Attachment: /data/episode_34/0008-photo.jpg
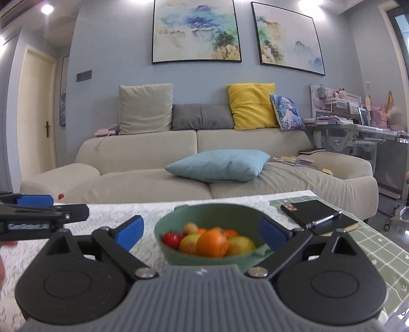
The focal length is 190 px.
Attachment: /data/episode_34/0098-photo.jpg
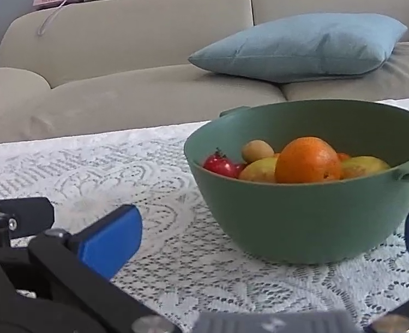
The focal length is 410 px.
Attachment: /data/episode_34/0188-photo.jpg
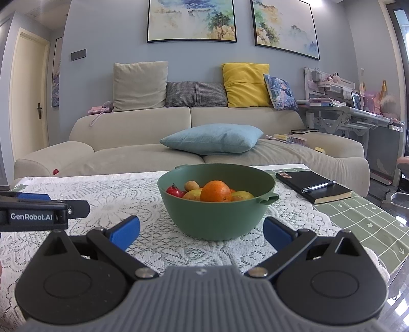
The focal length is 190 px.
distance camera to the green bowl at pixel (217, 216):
0.8 feet
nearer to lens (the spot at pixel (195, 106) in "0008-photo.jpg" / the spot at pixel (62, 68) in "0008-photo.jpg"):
the spot at pixel (195, 106) in "0008-photo.jpg"
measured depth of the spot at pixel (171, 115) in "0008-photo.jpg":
4.8 feet
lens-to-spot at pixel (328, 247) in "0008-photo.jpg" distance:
0.2 feet
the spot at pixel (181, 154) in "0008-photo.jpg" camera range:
4.5 feet
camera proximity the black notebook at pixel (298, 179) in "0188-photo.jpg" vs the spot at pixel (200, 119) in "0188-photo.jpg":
the black notebook at pixel (298, 179) in "0188-photo.jpg"
